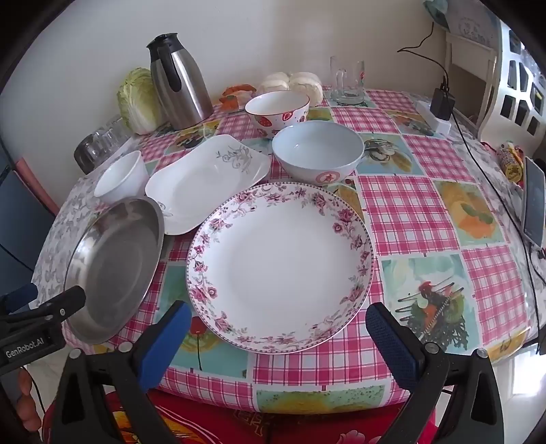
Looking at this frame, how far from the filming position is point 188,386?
15.5cm

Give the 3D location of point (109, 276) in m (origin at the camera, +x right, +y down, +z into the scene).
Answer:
(-0.254, 0.053, 0.240)

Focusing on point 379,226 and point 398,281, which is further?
point 379,226

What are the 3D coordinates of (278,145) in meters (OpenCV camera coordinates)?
(0.002, -0.120, 0.247)

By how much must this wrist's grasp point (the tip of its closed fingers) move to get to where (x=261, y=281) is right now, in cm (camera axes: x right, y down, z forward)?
(-1.6, 0.4, 7.4)

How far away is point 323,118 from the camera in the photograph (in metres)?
0.36

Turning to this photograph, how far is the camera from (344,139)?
256mm

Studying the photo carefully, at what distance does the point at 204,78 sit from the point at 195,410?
78.3 cm

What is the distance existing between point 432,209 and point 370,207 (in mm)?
94

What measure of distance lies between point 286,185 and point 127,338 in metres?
0.27

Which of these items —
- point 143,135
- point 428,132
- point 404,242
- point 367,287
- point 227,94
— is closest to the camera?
point 367,287

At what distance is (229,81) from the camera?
0.51 metres

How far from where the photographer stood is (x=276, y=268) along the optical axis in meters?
0.21

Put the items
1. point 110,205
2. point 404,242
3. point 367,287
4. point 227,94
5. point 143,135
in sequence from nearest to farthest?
point 367,287 → point 404,242 → point 110,205 → point 227,94 → point 143,135

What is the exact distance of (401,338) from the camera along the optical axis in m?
0.07

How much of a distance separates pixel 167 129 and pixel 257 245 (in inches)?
19.78

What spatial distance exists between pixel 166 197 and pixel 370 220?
0.29 metres

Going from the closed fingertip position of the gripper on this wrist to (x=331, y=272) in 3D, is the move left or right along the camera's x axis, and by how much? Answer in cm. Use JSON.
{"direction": "right", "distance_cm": 5.2}

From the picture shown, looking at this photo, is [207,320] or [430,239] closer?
[207,320]

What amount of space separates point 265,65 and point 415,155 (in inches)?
19.87

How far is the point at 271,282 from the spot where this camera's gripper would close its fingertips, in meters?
0.07

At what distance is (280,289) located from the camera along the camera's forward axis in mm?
196

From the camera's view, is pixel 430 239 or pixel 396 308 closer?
pixel 396 308

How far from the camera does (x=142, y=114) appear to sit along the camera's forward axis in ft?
1.35

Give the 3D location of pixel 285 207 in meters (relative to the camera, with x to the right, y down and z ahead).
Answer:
(0.010, -0.039, 0.242)

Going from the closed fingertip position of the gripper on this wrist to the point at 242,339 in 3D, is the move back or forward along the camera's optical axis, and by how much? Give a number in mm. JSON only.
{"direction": "forward", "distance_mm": 31}

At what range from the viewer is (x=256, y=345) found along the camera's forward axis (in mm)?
154
